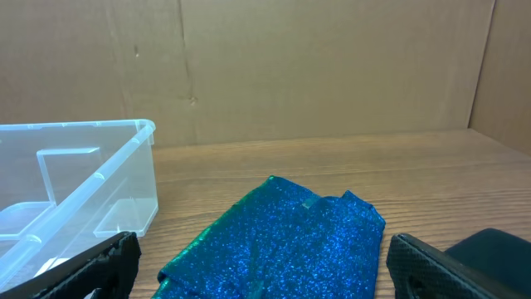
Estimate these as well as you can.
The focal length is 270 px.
(1) Estimate depth: the sparkly cloth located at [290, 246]. (Unit: meters) Just the number.
Solution: 0.289
(2) Identify whether the sparkly cloth is left or right of the gripper in the image.
Solution: right
